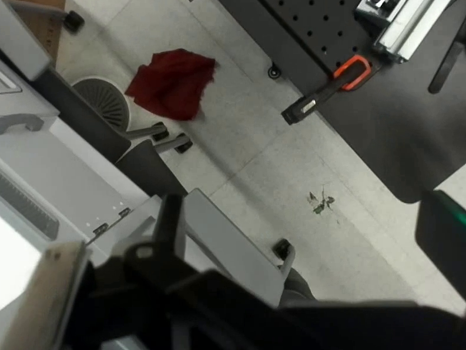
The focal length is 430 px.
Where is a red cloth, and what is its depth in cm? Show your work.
Pixel: (170, 82)
Endpoints: (156, 114), (185, 50)
Apparent size = sqrt((185 - 156)^2 + (114 - 50)^2) = 70 px
Real size: about 21.6 cm
Depth = focal length * real size / apparent size = 430 * 21.6 / 70 = 132.7 cm
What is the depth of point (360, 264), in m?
1.33
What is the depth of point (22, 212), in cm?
49.4
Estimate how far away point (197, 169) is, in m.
1.38
